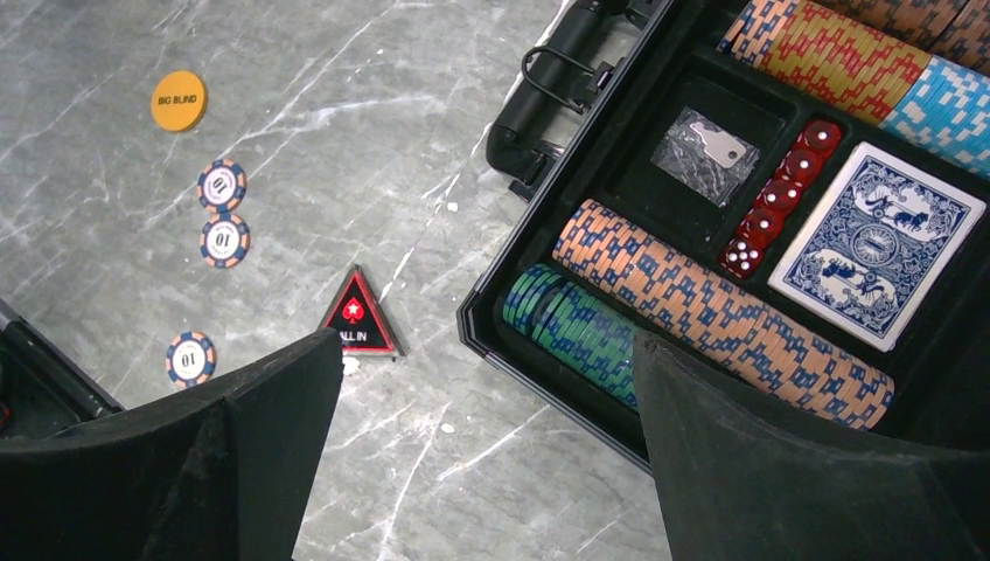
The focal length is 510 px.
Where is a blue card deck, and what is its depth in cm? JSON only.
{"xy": [892, 221], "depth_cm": 25.8}
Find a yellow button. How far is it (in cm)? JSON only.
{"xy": [180, 92], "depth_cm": 38.7}
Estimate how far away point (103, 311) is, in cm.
38.6
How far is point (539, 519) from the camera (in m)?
0.305
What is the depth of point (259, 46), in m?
0.381
